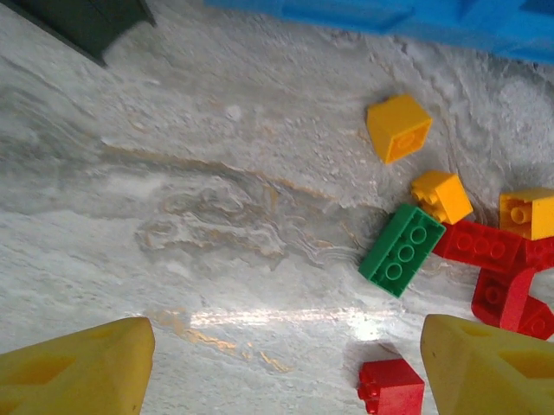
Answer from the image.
If the photo were read like a map with north at the top, which of the yellow brick at (399, 124) or the green brick at (399, 252) would be further north?
Answer: The yellow brick.
If this photo were printed across a two-page spread, which page would the blue bin at (505, 28) be on, right or left?
Answer: Right.
If this photo were rotated 180 degrees, would the green brick at (399, 252) end up left of centre?
Answer: Yes.
